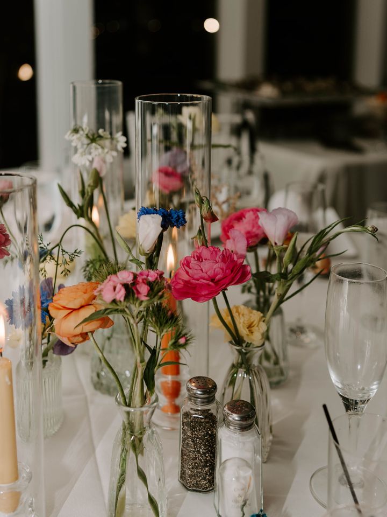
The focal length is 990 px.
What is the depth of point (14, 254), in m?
0.773
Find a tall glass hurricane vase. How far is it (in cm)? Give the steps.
Position in the image: (109, 192)
Opposite edges: (94, 82), (113, 392)
Span in the image = sqrt((113 - 94)^2 + (392 - 82)^2) = 311 px
Actual span: about 35.9 cm
Depth = focal length * actual span / span in the image = 990 * 35.9 / 311 = 114.3 cm
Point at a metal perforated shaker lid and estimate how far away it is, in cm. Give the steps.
Position in the image: (239, 414)
Opposite edges: (223, 407), (253, 422)
Span in the image = sqrt((253 - 223)^2 + (422 - 407)^2) = 34 px
Actual span: about 2.8 cm
Depth = focal length * actual span / span in the image = 990 * 2.8 / 34 = 81.5 cm
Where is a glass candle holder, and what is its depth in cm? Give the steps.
Position in the image: (176, 186)
Opposite edges: (167, 93), (195, 374)
Span in the image = sqrt((195 - 167)^2 + (374 - 93)^2) = 282 px
Actual span: about 27.0 cm
Depth = focal length * actual span / span in the image = 990 * 27.0 / 282 = 94.8 cm
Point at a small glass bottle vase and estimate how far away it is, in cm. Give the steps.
Position in the image: (250, 389)
Opposite edges: (237, 346), (265, 460)
Span in the image = sqrt((265 - 237)^2 + (460 - 346)^2) = 117 px
Actual span: about 11.0 cm
Depth = focal length * actual span / span in the image = 990 * 11.0 / 117 = 93.1 cm
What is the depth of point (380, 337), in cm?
85.7
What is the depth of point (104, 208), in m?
1.169
